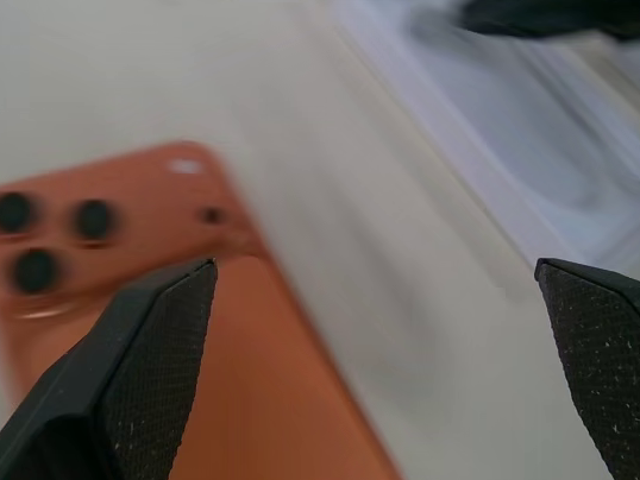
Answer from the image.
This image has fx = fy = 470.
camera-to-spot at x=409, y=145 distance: 22.6 cm
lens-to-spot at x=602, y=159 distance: 24.5 cm
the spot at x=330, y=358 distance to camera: 16.0 cm
